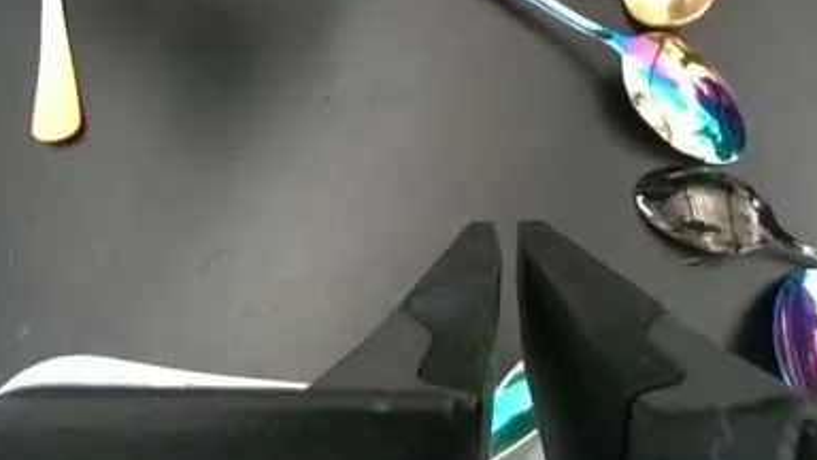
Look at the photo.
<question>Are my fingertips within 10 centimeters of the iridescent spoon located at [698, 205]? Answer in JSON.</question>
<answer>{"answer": false}</answer>
